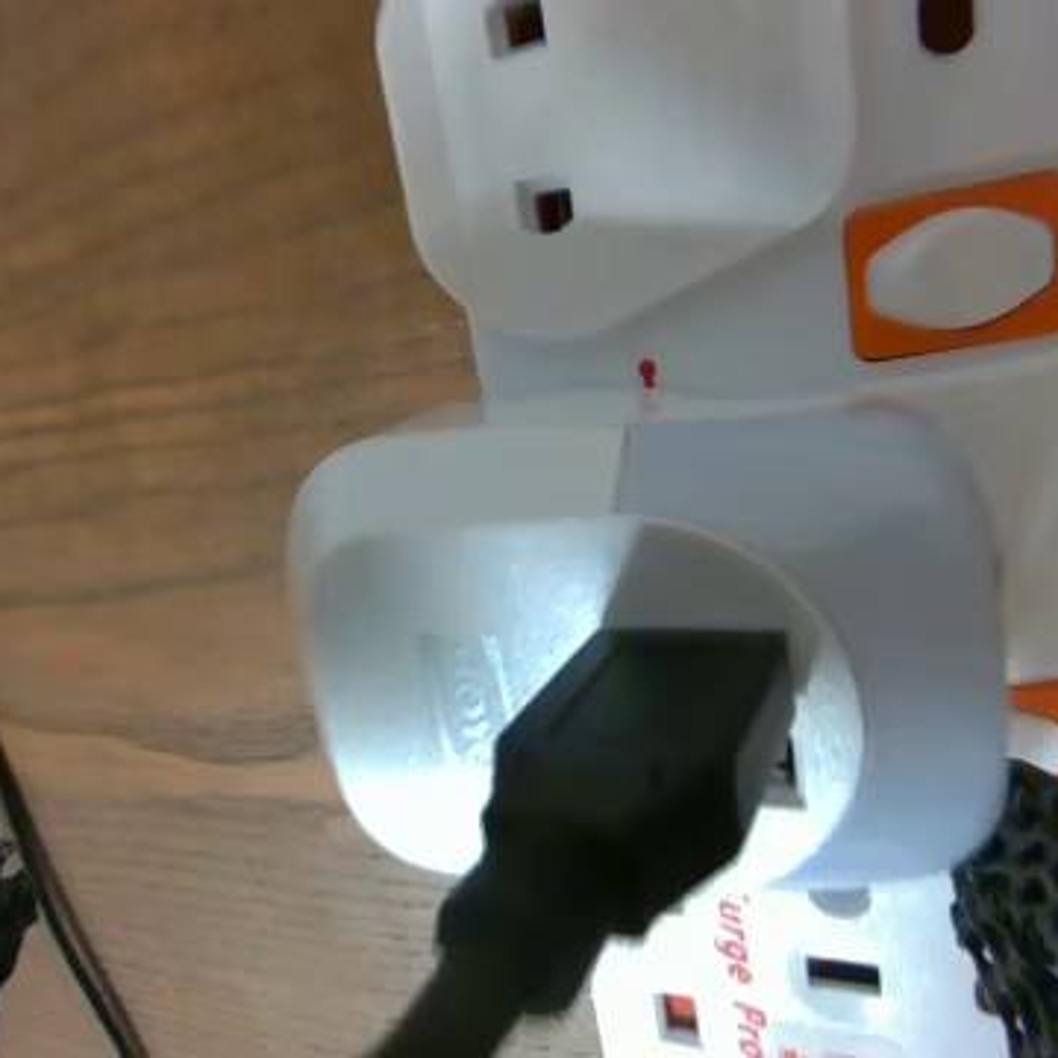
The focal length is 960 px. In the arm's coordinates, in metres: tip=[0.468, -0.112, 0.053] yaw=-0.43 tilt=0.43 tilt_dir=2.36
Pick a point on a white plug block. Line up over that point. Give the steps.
White plug block: pixel (621, 130)
Spot straight below the gripper: (461, 850)
Offset right in the picture ~ 0.007 m
Offset up in the picture ~ 0.071 m
Picture right, in the arm's axes = (cos(yaw), sin(yaw)) = (cos(-0.43), sin(-0.43)) = (0.909, -0.417)
Picture up, in the arm's axes = (-sin(yaw), cos(yaw)) = (0.417, 0.909)
Move = offset right * picture right + offset up * picture up = 0.007 * (0.909, -0.417) + 0.071 * (0.417, 0.909) = (0.036, 0.062) m
Target = tip + move = (0.468, -0.112) + (0.036, 0.062) = (0.504, -0.050) m
Length of the move = sqrt(0.036**2 + 0.062**2) = 0.072 m
Lined up already (within 0.02 m)? 0.072 >= 0.02, so no
